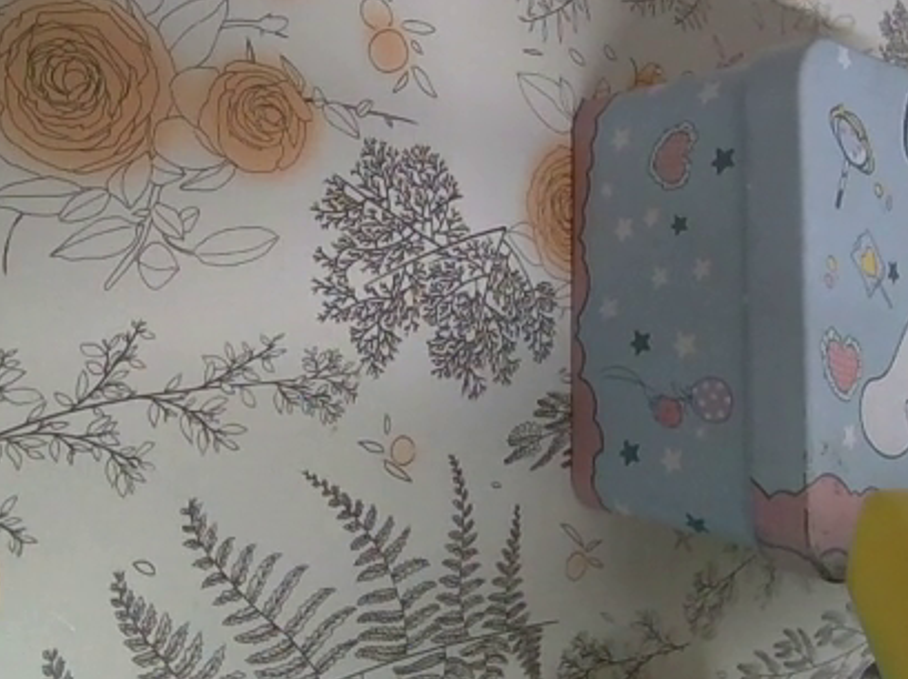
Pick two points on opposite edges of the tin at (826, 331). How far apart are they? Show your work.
True size ≈ 12.3 cm
Edge pixels: (826, 41), (826, 571)
Size in the image = 571 - 41 = 530 px
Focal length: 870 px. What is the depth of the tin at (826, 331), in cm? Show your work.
Distance from the camera = focal length * true size / size in the image = 870 * 12.3 / 530 = 20.2 cm
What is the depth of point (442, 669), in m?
0.220
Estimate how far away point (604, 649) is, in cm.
25.4
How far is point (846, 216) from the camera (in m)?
0.208
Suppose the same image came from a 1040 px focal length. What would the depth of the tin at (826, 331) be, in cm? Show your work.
Distance from the camera = focal length * true size / size in the image = 1040 * 12.3 / 530 = 24.1 cm
